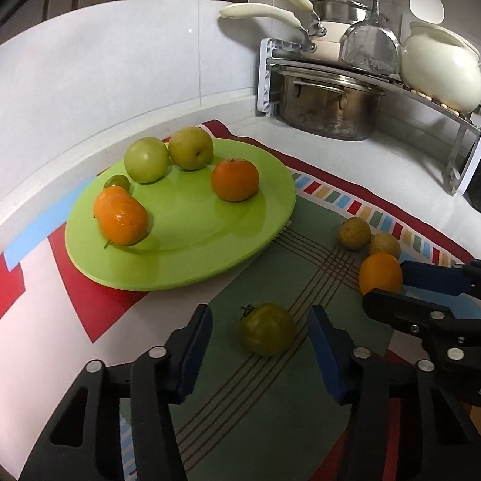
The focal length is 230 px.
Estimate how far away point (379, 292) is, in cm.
11.3
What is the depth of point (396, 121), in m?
0.400
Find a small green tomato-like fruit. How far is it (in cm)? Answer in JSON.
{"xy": [268, 328], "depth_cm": 10.6}
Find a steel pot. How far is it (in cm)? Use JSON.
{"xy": [329, 107], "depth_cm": 30.0}
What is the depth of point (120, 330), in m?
0.120
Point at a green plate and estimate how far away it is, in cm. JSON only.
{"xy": [203, 255], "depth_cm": 14.6}
